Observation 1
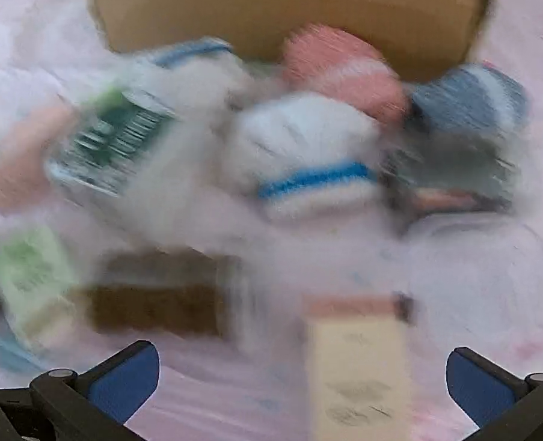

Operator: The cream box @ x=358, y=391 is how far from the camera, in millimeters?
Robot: About 169mm
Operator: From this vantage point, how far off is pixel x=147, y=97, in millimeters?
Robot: About 241mm
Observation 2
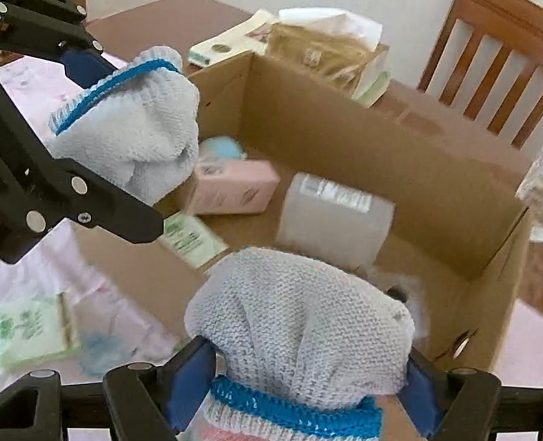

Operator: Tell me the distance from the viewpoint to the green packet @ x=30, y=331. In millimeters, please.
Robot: About 263mm
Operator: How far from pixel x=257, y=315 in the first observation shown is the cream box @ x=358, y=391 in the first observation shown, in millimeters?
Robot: About 67mm
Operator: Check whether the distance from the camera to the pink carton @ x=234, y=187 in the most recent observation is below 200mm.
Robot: No
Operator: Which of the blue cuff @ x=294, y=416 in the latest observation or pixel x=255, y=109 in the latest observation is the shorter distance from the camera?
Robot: The blue cuff @ x=294, y=416 in the latest observation
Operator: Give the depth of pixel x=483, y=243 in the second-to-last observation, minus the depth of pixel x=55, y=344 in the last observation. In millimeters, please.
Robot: -35mm
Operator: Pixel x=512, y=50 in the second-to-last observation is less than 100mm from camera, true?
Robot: No
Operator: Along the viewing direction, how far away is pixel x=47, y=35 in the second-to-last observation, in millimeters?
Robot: About 388mm
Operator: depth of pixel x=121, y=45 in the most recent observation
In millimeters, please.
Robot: About 578mm
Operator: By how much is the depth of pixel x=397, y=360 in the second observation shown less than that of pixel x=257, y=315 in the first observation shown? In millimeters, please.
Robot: 101mm
